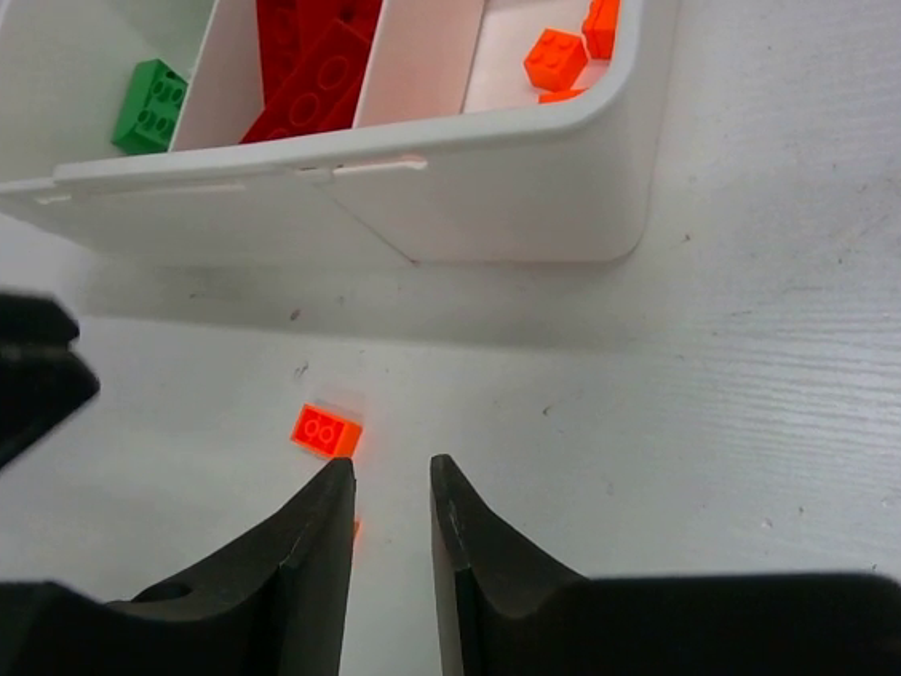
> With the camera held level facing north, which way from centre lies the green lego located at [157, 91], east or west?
west
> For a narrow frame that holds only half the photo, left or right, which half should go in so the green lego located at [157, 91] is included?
left
